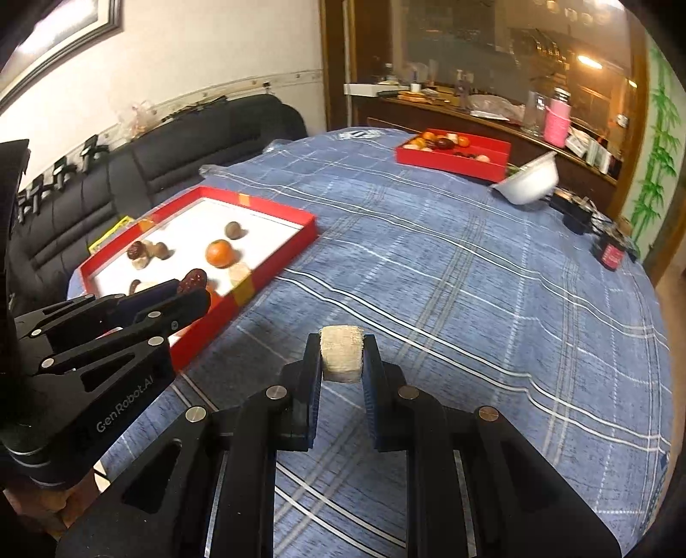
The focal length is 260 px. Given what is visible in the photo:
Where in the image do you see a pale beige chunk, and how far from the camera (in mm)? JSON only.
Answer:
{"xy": [342, 353], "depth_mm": 105}

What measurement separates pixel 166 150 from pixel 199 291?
4.036 ft

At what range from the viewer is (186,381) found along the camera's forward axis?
185 millimetres

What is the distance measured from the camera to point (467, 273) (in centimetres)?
26.8

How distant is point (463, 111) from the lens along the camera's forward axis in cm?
71.2

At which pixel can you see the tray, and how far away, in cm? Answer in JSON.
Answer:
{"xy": [275, 215], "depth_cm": 34.4}

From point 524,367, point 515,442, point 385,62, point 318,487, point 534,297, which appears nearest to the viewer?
point 515,442

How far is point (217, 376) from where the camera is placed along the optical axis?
190mm

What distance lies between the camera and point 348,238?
0.317 meters

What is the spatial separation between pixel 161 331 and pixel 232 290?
12.5 centimetres

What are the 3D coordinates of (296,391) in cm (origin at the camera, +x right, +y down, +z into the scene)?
(-1.3, 3.4, 7.6)

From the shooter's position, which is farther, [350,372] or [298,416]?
[350,372]

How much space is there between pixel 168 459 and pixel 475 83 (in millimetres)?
1233

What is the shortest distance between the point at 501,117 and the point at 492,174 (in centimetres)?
48.5

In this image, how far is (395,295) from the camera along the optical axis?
248 millimetres

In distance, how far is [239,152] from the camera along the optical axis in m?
1.152

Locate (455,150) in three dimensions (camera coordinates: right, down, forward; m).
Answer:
(0.293, -0.325, 0.559)

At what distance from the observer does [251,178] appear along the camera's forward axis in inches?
18.49

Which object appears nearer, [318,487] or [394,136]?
[318,487]
